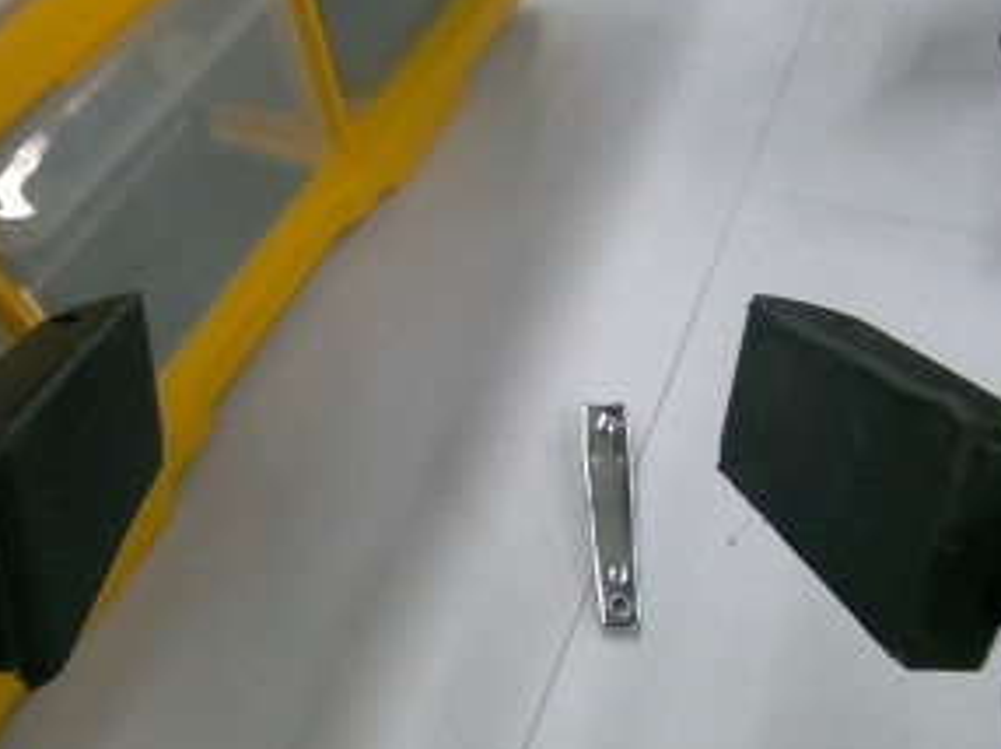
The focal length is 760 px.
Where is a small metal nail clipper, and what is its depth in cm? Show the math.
Pixel: (610, 512)
Endpoints: (603, 403), (619, 623)
Size in pixels = sqrt((619 - 603)^2 + (623 - 403)^2) = 221 px
True size: about 5.6 cm
Distance = focal length * true size / size in pixels = 760 * 5.6 / 221 = 19.3 cm
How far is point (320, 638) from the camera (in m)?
0.19
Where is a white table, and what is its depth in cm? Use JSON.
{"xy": [386, 684], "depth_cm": 18.1}
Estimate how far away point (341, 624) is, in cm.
19.0
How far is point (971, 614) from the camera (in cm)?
7.4
